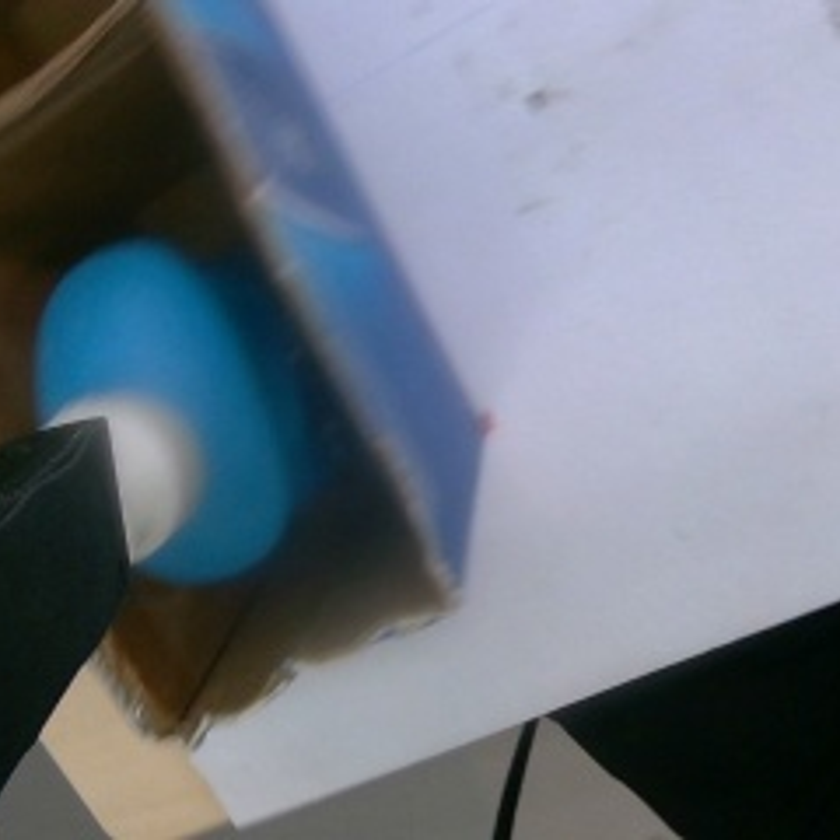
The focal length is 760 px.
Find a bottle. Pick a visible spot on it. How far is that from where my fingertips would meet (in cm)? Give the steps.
Where the fingertips would meet: at (489, 464), depth ≈ 11.2 cm
Bottle: at (169, 348), depth ≈ 16.9 cm
Forward = object depth − fingertip depth = 16.9 − 11.2 = 5.7 cm
Right of the fingertips ≈ -6.6 cm
Down from the fingertips ≈ -2.2 cm
Distance = √(forward² + right² + down²) = √(5.7² + (-6.6)² + (-2.2)²) = 9.0 cm
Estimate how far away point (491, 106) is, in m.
0.302
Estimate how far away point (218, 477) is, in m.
0.168
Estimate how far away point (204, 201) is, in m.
0.319
